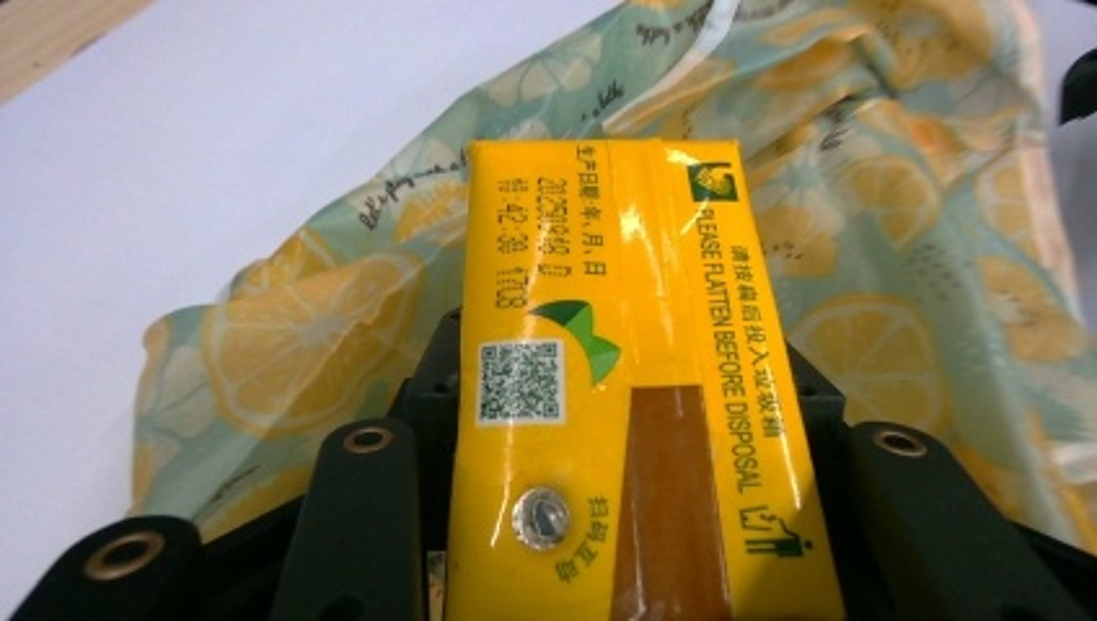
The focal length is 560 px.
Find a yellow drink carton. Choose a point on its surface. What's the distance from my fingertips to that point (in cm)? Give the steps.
Where the fingertips would meet: at (596, 348), depth ≈ 11.4 cm
Yellow drink carton: at (635, 376), depth ≈ 7.3 cm
Ahead = object depth - fingertip depth = 7.3 - 11.4 = -4.1 cm
Right of the fingertips ≈ 0.2 cm
Down from the fingertips ≈ 0.1 cm
Total distance = sqrt(ahead^2 + right^2 + down^2) = sqrt((-4.1)^2 + 0.2^2 + 0.1^2) = 4.1 cm
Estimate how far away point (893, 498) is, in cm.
6.1
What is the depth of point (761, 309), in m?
0.08
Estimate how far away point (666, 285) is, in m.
0.08
